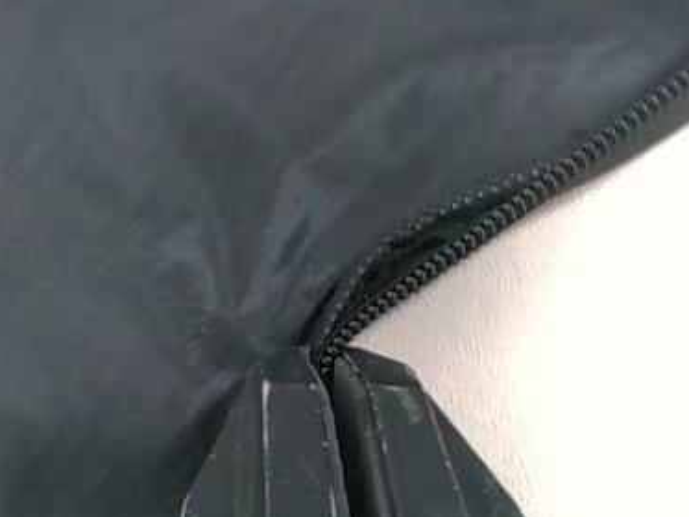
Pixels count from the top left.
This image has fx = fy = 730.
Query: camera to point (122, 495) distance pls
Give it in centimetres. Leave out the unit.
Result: 9.9
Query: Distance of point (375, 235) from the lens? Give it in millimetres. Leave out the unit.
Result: 109
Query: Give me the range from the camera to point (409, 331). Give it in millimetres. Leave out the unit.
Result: 114
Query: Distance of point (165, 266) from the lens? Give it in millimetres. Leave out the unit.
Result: 113
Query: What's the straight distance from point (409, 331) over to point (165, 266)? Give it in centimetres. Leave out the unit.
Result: 3.9
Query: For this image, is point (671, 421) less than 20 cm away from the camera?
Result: yes
